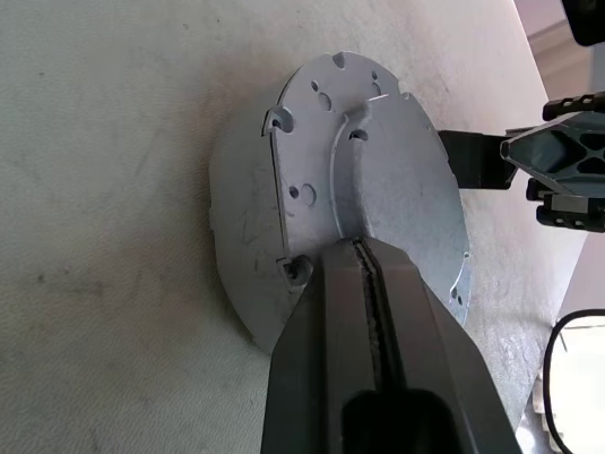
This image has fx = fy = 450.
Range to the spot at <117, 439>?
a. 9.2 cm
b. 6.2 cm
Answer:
a. 9.2 cm
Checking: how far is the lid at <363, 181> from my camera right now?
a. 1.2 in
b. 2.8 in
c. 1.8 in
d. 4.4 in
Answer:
d. 4.4 in
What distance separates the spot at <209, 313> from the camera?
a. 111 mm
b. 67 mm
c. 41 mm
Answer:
a. 111 mm
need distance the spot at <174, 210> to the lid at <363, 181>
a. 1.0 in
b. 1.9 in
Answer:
b. 1.9 in
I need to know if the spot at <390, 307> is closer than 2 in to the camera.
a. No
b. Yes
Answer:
a. No
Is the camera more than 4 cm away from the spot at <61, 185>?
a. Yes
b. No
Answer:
a. Yes
